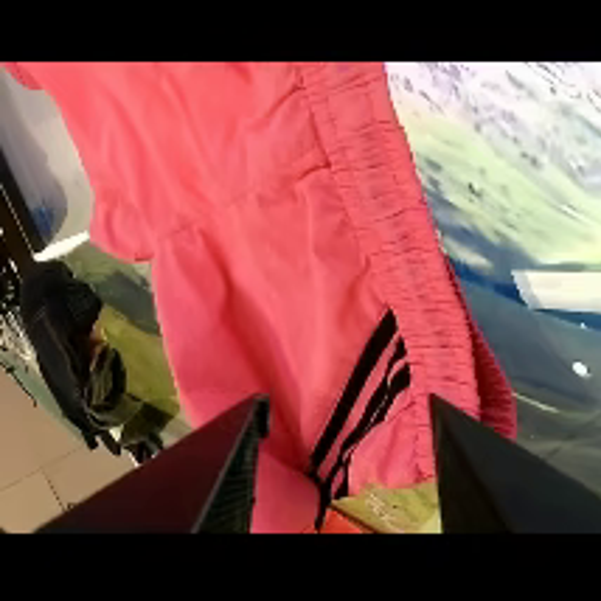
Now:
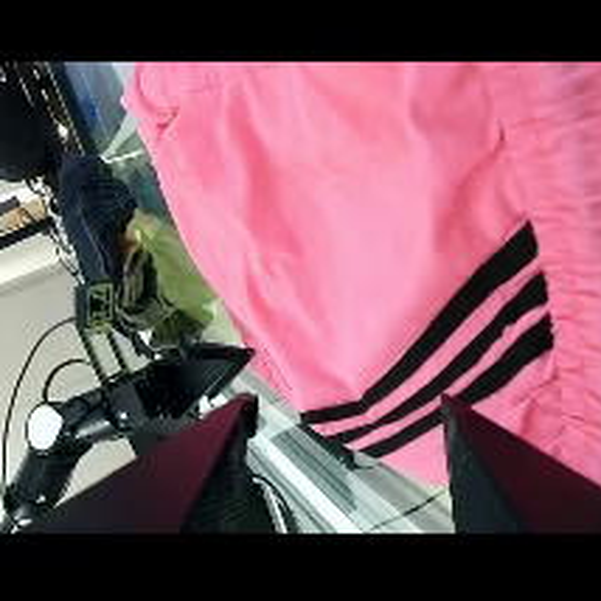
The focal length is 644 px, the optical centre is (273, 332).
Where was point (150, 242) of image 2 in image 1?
[115, 340]
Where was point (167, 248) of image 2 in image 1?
[131, 346]
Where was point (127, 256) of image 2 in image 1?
[94, 356]
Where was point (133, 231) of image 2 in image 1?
[99, 331]
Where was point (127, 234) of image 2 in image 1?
[93, 334]
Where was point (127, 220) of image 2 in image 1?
[93, 320]
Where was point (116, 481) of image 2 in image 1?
on the gripper
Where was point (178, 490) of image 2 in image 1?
on the gripper
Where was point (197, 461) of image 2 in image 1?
on the gripper
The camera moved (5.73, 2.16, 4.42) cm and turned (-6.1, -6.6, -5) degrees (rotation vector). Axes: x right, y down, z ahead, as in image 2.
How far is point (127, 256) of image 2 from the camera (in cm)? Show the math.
Match in image 1: (94, 356)
Lens distortion: small
With the camera's turn undone = (94, 356) rotated by (6.1, 6.6, 5) degrees = (173, 275)
Parallax in x = 173 - 127 = 46 px
Pixels from centre = 173 - 273 = -100 px
Depth = (focal length * move right - pixels from centre * move ahead) / parallax = (644 * 5.73 - (-100) * 4.42) / 46 = (3690.12 - (-442)) / 46 = 4132.12 / 46 = 89.8 cm
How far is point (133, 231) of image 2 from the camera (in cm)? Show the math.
Match in image 1: (99, 331)
Lens distortion: small
With the camera's turn undone = (99, 331) rotated by (6.1, 6.6, 5) degrees = (179, 251)
Parallax in x = 179 - 133 = 46 px
Pixels from centre = 179 - 273 = -94 px
Depth = (focal length * move right - pixels from centre * move ahead) / parallax = (644 * 5.73 - (-94) * 4.42) / 46 = (3690.12 - (-415.48)) / 46 = 4105.6 / 46 = 89.3 cm
